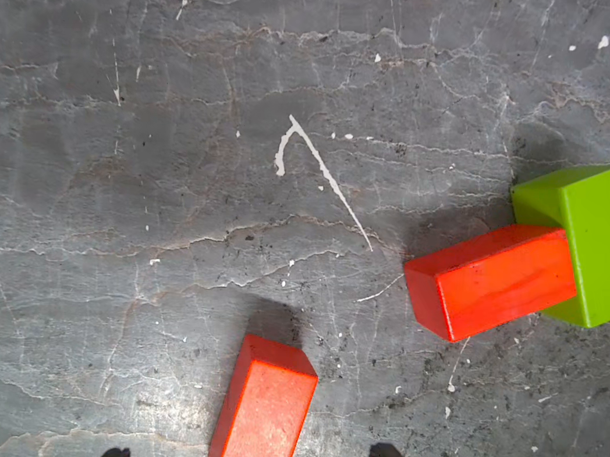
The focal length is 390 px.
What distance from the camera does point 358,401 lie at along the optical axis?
19.5cm

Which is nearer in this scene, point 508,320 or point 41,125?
point 41,125

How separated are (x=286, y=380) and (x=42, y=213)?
0.123 m

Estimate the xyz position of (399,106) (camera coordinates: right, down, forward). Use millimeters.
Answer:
(41, -51, 191)

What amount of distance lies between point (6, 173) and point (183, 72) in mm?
85

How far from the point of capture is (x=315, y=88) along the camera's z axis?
0.593 ft

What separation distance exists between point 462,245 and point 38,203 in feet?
0.631

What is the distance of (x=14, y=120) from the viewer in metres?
0.151

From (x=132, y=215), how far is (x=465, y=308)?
14.6 cm

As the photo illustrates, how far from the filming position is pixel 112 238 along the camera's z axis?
0.162 metres

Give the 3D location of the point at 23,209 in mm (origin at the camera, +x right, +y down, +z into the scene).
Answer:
(-121, -8, 153)

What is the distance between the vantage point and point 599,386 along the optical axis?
227 mm

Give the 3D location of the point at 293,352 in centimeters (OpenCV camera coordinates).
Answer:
(-0.6, 5.3, 17.7)

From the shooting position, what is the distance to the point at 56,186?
0.156m

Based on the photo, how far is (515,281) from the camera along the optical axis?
176 millimetres

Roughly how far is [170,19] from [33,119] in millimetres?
70

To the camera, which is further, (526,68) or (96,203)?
(526,68)

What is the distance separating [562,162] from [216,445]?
20.7cm

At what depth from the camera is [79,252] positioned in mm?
159

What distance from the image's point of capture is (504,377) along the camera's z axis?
0.700 feet
